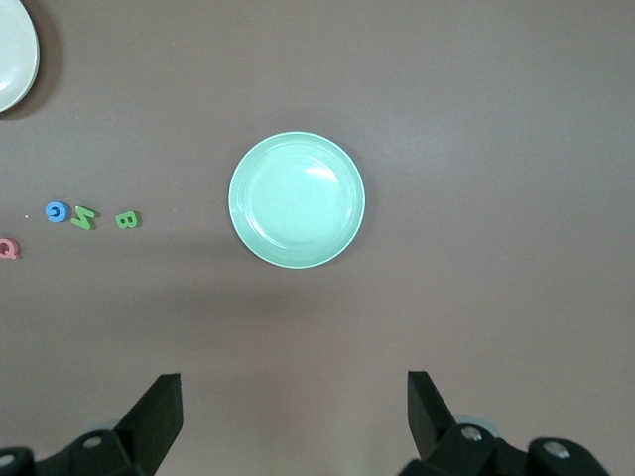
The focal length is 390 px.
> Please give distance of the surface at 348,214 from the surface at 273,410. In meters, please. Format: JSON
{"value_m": 0.345}
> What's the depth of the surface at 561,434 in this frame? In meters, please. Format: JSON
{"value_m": 0.621}
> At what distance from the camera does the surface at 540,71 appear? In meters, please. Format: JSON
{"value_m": 0.547}
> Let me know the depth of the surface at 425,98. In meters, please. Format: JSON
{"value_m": 0.557}
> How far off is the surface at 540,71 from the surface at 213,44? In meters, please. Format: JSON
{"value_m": 0.473}
